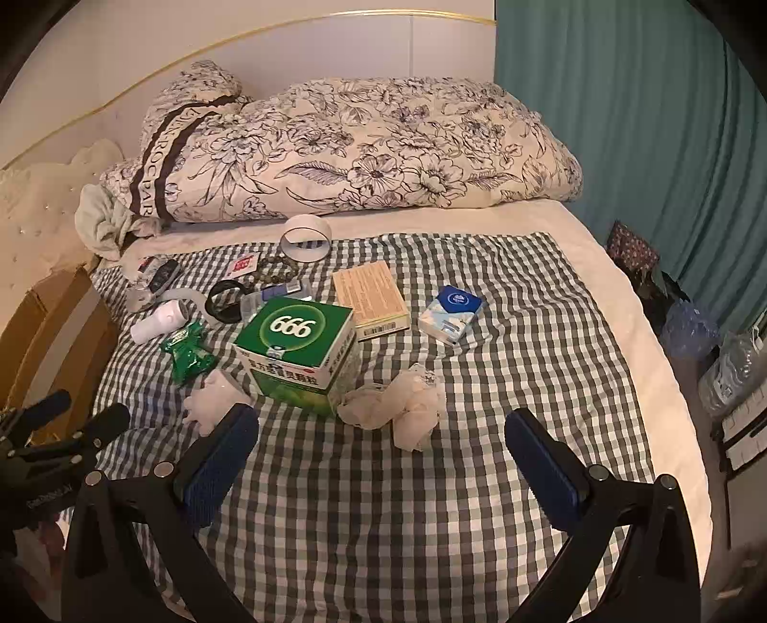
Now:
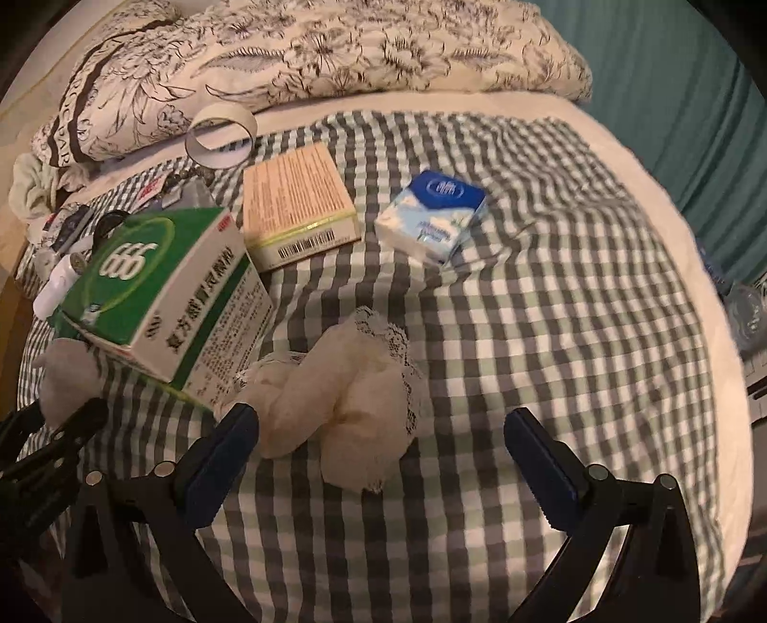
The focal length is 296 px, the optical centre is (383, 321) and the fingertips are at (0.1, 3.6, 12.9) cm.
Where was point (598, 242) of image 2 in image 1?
[553, 327]
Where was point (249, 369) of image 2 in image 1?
[352, 391]
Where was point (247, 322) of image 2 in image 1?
[351, 368]
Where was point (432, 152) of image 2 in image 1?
[451, 272]
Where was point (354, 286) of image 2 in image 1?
[409, 354]
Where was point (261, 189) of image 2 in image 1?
[349, 290]
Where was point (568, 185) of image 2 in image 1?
[540, 288]
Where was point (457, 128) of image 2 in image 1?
[468, 250]
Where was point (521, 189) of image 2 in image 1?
[505, 296]
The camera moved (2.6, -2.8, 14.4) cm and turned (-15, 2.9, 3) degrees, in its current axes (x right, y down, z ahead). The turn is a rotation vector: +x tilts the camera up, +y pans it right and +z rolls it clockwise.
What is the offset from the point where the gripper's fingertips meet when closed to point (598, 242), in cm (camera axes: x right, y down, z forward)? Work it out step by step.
Same point in image 1: (553, 327)
Lens distortion: too large to triangulate
Depth ≈ 17.2 cm
Right of the camera ≈ 16.1 cm
Down from the camera ≈ -5.9 cm
From the fingertips = (right, down, depth) - fingertips = (16.1, -5.9, 17.2) - (0.1, 3.6, 12.9) = (16.0, -9.5, 4.3) cm
Is that point where the fingertips would close? no
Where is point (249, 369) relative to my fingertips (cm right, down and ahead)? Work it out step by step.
Same point in image 1: (352, 391)
Lens distortion: too large to triangulate
Depth ≈ 13.8 cm
Right of the camera ≈ -6.8 cm
Down from the camera ≈ 2.4 cm
From the fingertips = (right, down, depth) - fingertips = (-6.8, 2.4, 13.8) - (0.1, 3.6, 12.9) = (-6.9, -1.2, 0.9) cm
Is that point where the fingertips would close? no
